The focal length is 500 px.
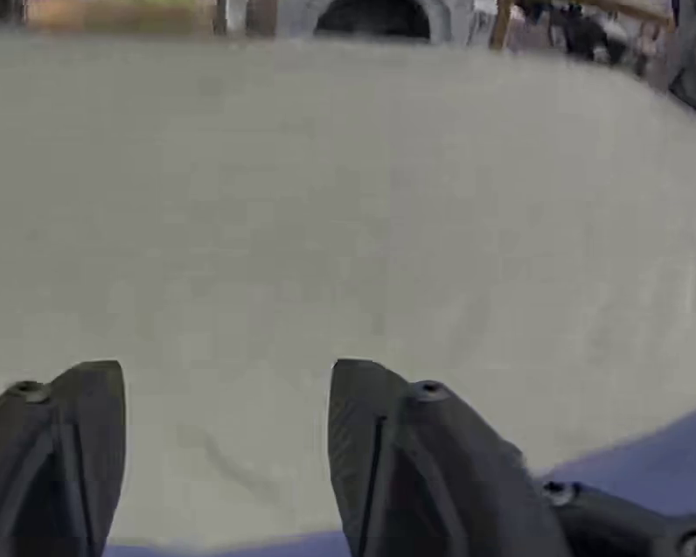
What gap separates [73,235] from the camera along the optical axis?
33.6cm

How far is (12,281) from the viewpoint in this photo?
0.29 metres

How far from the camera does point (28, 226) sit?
0.33 metres

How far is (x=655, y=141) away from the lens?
2.587 ft

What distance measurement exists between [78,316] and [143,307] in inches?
1.71

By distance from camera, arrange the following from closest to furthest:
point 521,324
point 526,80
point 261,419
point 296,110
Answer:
point 261,419
point 521,324
point 296,110
point 526,80

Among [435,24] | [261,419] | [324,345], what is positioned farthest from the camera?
[435,24]

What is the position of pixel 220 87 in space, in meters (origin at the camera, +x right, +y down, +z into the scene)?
(-0.166, -0.255, 0.614)

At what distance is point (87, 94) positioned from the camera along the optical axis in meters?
0.52

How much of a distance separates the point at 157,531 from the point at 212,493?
34 mm

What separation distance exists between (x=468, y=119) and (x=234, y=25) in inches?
32.64

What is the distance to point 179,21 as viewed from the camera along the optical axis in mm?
1242

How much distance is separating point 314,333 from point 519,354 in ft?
0.49

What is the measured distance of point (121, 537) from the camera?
0.21m

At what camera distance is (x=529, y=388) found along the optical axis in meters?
0.33

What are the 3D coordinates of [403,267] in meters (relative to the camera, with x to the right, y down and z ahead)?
(0.044, -0.008, 0.401)

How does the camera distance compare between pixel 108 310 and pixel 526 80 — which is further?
pixel 526 80

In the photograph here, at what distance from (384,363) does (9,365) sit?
0.750ft

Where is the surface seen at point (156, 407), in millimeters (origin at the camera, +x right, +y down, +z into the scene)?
(-101, 76, 261)

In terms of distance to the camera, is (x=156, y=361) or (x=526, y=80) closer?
(x=156, y=361)

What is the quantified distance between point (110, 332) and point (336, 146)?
339mm

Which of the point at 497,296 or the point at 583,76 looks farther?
the point at 583,76

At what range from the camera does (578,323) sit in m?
0.39
